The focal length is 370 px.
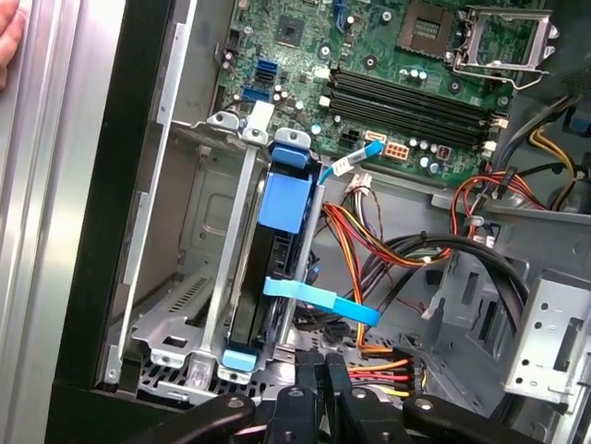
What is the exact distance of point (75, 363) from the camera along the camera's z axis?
173 millimetres

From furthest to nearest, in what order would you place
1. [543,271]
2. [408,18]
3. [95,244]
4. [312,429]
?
[408,18]
[543,271]
[95,244]
[312,429]

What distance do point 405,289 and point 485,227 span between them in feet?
0.309

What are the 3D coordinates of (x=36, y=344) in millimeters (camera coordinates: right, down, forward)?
(-258, 117, 360)

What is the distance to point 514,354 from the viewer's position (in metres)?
0.188

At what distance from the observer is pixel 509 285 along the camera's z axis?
23.6 cm

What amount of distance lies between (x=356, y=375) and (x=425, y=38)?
0.282m

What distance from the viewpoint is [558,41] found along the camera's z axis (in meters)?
0.283

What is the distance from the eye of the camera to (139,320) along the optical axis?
211mm

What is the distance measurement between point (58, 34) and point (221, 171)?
192mm

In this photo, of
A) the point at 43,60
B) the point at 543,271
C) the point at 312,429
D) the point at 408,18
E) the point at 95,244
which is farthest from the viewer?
the point at 43,60

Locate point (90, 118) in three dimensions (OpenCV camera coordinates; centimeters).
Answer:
(-18.9, -10.0, 33.5)

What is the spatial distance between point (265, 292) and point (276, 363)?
7.5 cm

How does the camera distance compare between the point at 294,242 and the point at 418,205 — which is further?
the point at 418,205

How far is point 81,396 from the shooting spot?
175mm

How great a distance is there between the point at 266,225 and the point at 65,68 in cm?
28.4

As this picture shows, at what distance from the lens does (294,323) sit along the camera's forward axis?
294mm

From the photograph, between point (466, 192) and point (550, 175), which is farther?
point (550, 175)

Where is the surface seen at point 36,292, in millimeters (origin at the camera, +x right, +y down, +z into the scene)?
(-253, 64, 353)

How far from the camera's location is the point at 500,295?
23.4 centimetres

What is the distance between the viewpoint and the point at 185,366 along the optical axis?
19.2 cm

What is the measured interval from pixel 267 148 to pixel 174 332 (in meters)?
0.119
